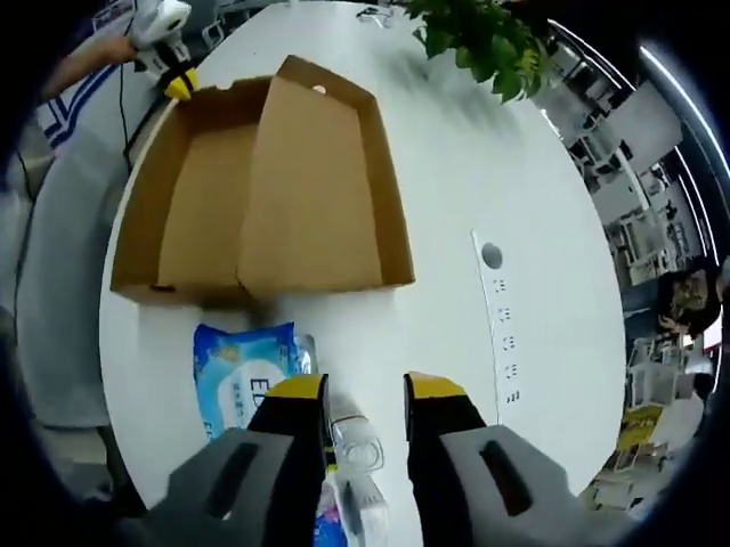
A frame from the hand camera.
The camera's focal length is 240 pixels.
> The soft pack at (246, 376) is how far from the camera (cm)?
18 cm
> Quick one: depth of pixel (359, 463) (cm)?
21 cm
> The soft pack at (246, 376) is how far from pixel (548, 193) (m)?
0.64 m
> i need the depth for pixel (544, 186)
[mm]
424 mm
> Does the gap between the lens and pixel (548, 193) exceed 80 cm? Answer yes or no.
No
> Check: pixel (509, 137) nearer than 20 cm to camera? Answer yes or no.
No
